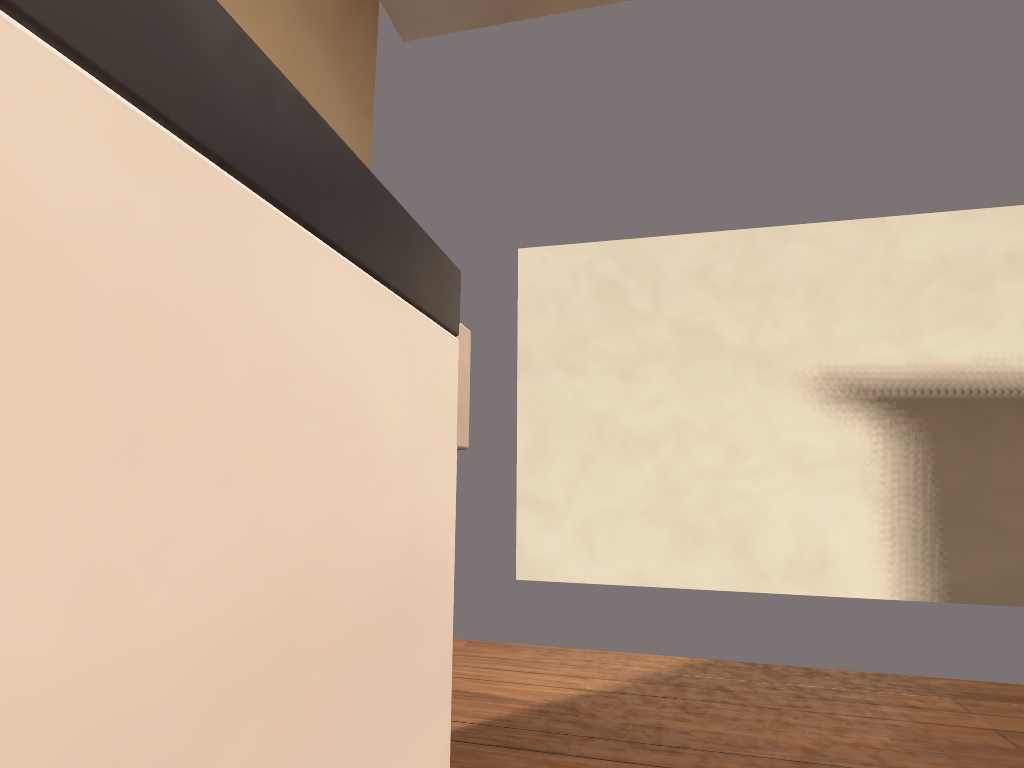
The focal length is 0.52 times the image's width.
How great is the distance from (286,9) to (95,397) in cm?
168.2

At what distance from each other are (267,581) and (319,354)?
66 millimetres

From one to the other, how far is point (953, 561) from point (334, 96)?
454.0cm

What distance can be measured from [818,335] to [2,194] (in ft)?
15.334

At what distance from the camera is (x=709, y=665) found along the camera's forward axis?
2.446 metres

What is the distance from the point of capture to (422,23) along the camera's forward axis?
2371 mm

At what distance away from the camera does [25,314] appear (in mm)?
88

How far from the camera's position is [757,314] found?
4.225m

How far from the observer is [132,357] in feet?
0.350

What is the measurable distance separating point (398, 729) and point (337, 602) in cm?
7.7

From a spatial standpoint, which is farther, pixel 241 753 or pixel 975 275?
pixel 975 275

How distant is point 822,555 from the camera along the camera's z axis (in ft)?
12.715

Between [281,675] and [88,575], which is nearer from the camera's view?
[88,575]

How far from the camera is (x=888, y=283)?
13.281ft

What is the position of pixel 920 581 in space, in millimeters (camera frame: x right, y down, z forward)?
(2762, 1335, 3719)

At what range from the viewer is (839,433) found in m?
3.970

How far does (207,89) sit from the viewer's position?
0.127 meters

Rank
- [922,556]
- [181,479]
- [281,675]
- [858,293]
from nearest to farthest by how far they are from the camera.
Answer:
[181,479] < [281,675] < [922,556] < [858,293]

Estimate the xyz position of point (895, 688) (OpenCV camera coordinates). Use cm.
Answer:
(153.4, 121.8, 220.0)

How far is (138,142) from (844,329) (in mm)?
4714

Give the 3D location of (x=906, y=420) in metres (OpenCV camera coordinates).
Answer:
(2.786, 0.258, 3.885)

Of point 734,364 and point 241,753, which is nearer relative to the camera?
point 241,753

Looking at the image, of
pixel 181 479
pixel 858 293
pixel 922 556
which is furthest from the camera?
pixel 858 293
